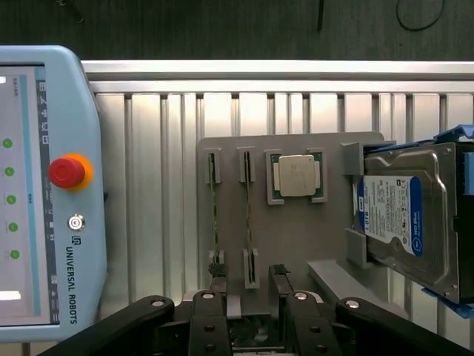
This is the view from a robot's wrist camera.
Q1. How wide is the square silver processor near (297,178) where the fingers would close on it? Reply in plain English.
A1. Looks like 0.048 m.

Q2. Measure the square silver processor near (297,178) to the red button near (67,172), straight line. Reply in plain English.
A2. Around 0.224 m.

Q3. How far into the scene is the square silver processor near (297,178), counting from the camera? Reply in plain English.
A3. Estimated at 0.308 m.

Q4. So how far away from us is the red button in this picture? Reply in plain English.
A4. Its depth is about 0.265 m.

